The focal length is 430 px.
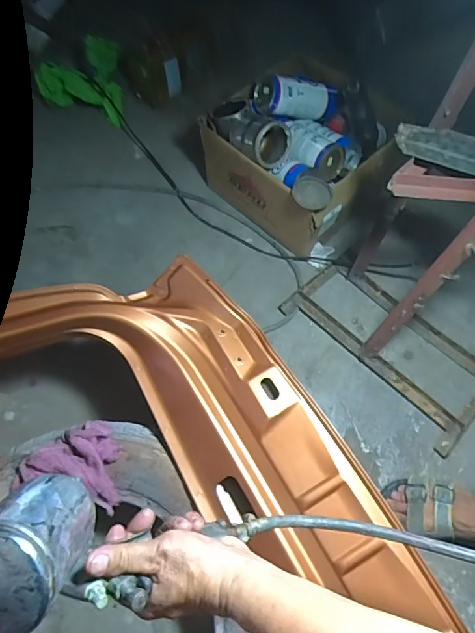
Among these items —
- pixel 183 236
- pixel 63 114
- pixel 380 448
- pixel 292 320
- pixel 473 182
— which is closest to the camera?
pixel 473 182

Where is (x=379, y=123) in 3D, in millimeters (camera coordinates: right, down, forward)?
(344, -469, 1050)

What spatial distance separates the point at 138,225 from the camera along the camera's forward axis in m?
1.17

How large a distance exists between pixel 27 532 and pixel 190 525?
0.17 m

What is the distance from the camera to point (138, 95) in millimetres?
1328

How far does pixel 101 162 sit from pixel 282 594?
1.21m

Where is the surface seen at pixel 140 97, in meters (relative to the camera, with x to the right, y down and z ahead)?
(-0.297, -0.673, 1.330)

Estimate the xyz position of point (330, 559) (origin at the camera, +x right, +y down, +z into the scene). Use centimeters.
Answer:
(12.5, 32.7, 58.2)

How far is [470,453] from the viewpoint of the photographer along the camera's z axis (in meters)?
0.89

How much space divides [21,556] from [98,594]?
4.06 inches

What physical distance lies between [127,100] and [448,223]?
997 millimetres

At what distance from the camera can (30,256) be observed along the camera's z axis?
111.9cm

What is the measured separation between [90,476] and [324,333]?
580 mm

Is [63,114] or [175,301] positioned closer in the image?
[175,301]

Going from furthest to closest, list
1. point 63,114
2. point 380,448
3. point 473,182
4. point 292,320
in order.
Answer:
point 63,114, point 292,320, point 380,448, point 473,182

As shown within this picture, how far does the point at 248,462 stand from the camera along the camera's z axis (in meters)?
0.64

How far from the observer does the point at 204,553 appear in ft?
1.21

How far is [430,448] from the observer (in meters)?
0.91

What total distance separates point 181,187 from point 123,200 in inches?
6.43

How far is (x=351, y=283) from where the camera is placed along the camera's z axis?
3.507ft

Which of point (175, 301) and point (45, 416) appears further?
point (45, 416)

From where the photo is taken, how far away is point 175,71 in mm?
1248

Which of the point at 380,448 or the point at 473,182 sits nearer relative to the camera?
the point at 473,182
